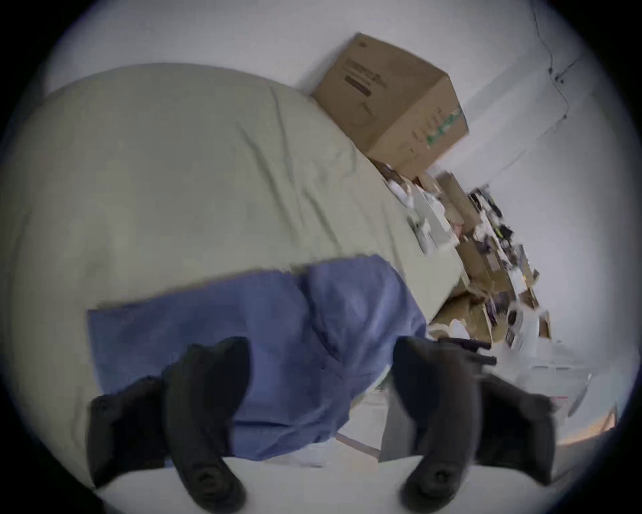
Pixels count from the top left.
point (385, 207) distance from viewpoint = 513 mm.
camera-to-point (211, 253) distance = 191 mm.
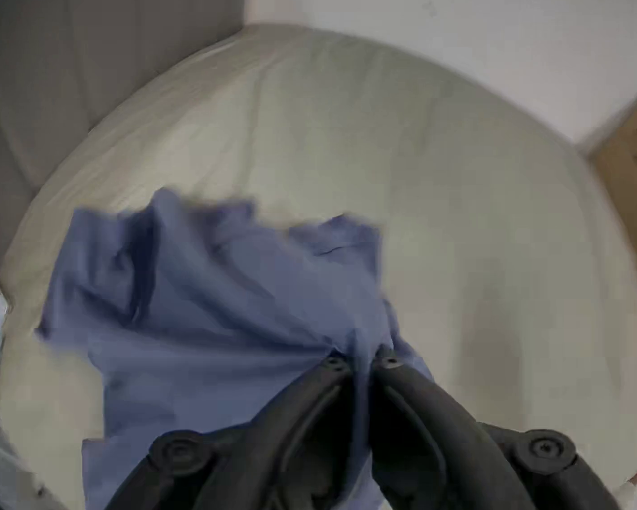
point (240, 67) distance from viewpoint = 450 mm.
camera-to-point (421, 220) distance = 299 mm.
